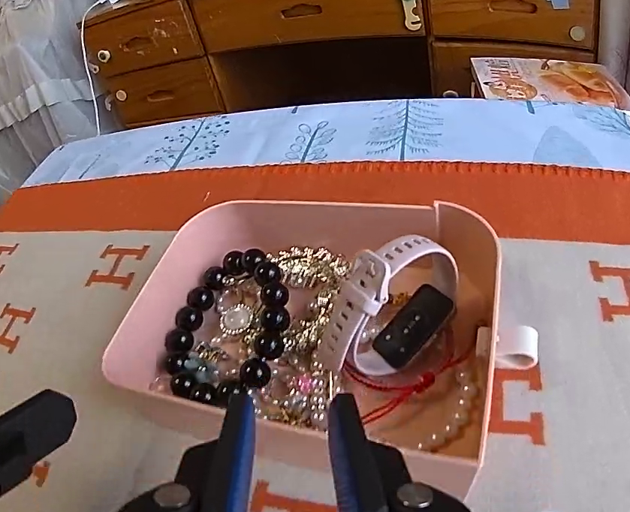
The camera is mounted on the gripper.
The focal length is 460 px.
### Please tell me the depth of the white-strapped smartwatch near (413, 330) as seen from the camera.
approximately 211 millimeters

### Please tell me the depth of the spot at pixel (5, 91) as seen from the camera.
approximately 1038 millimeters

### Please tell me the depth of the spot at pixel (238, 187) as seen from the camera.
approximately 356 millimeters

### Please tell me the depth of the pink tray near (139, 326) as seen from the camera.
approximately 226 millimeters

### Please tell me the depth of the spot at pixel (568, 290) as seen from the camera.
approximately 230 millimeters

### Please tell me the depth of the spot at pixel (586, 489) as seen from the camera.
approximately 156 millimeters

